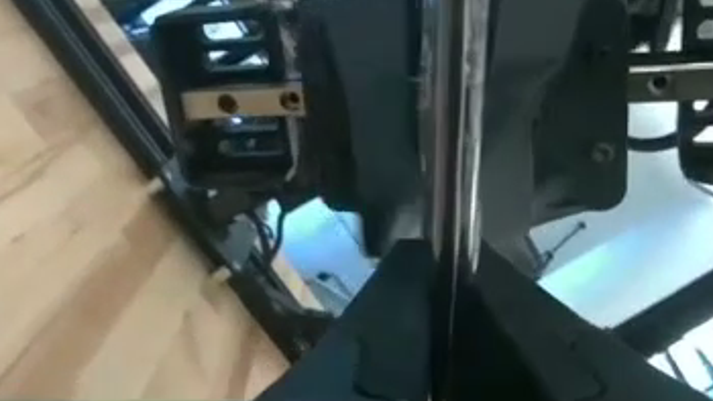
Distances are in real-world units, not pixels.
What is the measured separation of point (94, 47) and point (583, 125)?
1.938ft

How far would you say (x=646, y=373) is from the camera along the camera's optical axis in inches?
2.49

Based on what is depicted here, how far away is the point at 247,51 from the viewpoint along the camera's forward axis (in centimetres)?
19.7

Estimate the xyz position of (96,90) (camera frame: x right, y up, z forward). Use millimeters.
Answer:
(-240, 103, 617)

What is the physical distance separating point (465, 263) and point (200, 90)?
134 millimetres

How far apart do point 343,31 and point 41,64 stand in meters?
0.50

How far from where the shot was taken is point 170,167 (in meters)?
0.64

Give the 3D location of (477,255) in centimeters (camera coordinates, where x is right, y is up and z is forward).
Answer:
(1.7, -0.8, 9.5)

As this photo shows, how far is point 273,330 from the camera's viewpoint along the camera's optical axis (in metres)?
0.69

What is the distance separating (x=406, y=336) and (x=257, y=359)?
0.59m

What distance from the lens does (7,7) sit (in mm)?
576

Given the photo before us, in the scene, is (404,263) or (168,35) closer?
(404,263)

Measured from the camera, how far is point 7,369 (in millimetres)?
371

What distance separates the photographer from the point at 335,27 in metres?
0.17

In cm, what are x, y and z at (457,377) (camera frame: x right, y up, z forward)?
(1.4, -2.4, 9.1)

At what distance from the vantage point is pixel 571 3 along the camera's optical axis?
0.502 feet

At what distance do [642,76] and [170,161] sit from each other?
546 mm

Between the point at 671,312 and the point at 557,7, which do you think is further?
the point at 671,312

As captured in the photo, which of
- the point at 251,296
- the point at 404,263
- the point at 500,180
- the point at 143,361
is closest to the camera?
the point at 404,263

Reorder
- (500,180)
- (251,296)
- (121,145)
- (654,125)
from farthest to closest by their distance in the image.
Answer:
1. (251,296)
2. (121,145)
3. (654,125)
4. (500,180)

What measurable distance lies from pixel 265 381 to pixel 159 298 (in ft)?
0.48

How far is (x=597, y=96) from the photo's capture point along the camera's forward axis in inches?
6.44

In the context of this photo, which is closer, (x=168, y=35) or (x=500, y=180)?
(x=500, y=180)
